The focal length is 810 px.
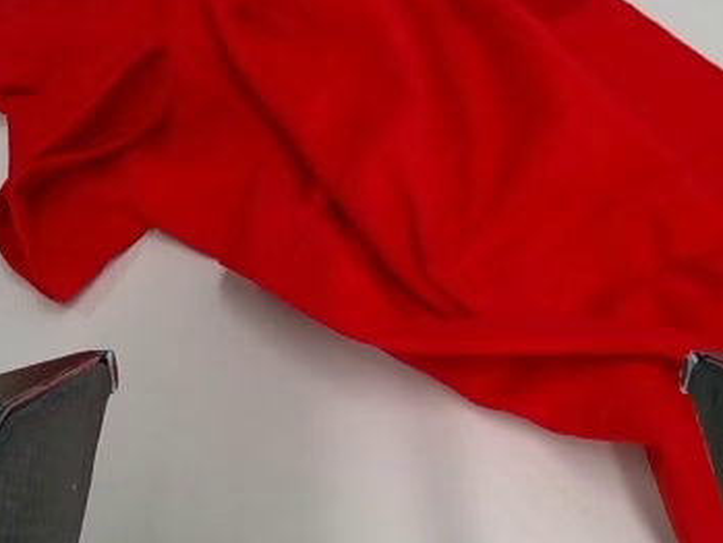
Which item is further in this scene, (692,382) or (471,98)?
(471,98)

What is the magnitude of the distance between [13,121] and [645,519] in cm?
25.8

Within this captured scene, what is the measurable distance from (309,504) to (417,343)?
0.054 metres

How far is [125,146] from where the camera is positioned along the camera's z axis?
293 millimetres

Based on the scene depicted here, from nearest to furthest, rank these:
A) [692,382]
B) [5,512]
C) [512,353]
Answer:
[5,512] < [692,382] < [512,353]

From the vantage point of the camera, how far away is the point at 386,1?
308 mm

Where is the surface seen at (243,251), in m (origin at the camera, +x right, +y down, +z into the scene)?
(-0.037, -0.006, 0.257)

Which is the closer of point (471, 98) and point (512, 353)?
point (512, 353)

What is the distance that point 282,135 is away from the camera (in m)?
0.292

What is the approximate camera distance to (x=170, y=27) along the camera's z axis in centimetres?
33.3

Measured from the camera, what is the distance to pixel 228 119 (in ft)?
0.985

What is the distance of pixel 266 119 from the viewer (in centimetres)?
29.8

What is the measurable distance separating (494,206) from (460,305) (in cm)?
4.3

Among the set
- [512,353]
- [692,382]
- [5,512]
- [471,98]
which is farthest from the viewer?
[471,98]

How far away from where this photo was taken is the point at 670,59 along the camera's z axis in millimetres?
308

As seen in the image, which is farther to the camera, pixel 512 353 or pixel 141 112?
pixel 141 112

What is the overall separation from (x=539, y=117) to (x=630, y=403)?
0.374ft

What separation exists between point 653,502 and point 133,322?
160 mm

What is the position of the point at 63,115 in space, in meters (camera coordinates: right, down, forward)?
(-0.110, -0.057, 0.298)

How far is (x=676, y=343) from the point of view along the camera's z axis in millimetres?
223

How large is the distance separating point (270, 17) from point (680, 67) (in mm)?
159

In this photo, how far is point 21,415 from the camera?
76 millimetres

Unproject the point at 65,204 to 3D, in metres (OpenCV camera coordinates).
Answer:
(-0.102, -0.023, 0.279)
